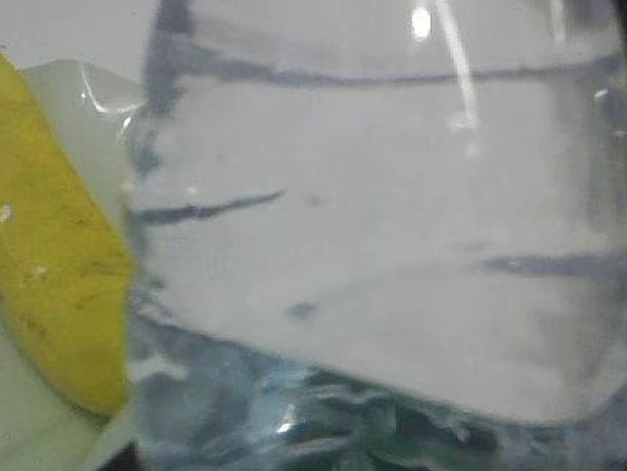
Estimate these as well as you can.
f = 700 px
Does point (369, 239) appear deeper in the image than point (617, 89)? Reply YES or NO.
NO
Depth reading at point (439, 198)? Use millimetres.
333 mm or so.
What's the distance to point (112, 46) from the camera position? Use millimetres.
Maybe 473 mm.
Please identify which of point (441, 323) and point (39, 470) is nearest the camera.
Point (39, 470) is nearer the lens.
